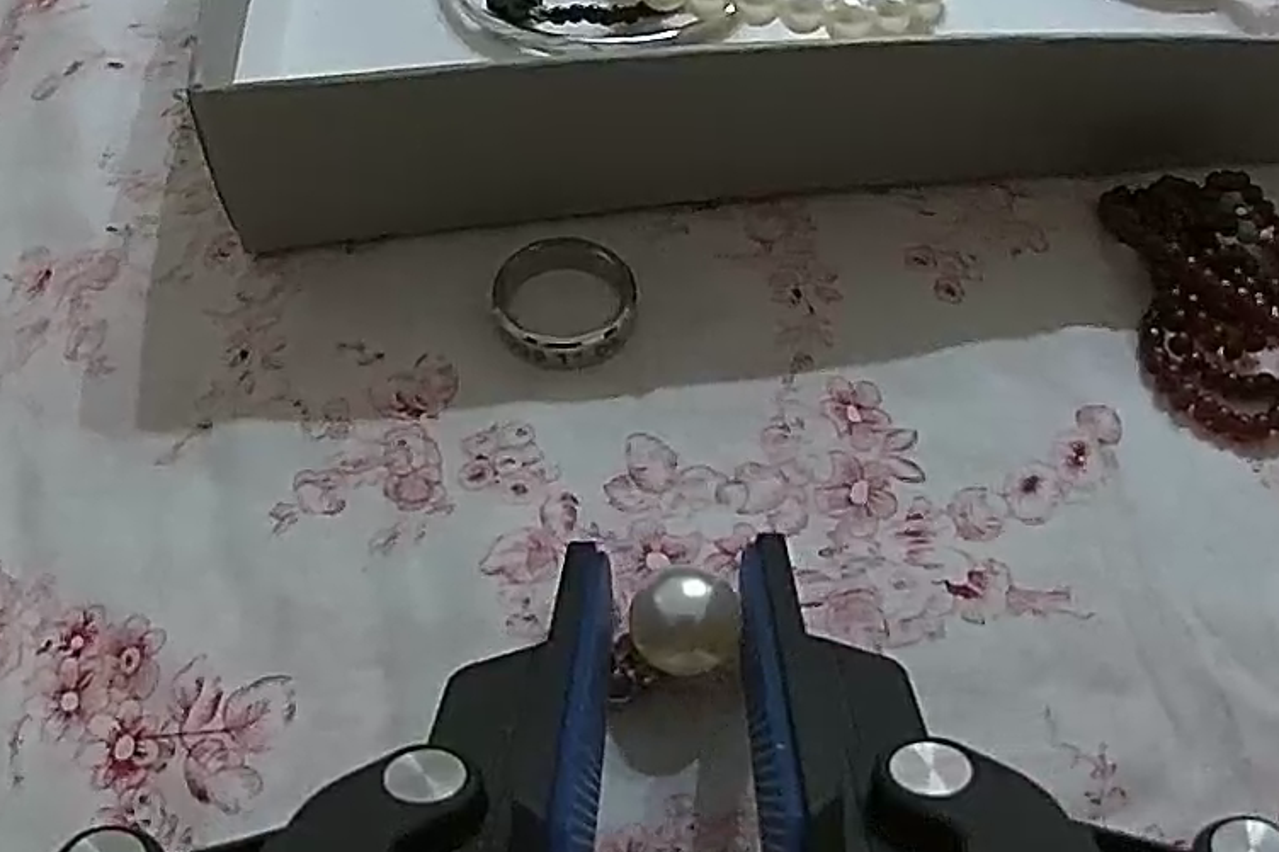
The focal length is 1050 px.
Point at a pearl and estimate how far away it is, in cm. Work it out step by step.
Pixel: (682, 619)
Endpoints: (684, 568), (684, 677)
Size in pixels = 677 - 568 = 109 px
True size ~ 1.3 cm
Distance = focal length * true size / size in pixels = 1050 * 1.3 / 109 = 12.5 cm
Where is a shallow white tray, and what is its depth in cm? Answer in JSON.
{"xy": [352, 113], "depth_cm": 14.4}
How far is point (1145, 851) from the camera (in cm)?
6.9
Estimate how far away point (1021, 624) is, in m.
0.129
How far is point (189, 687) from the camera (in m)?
0.117
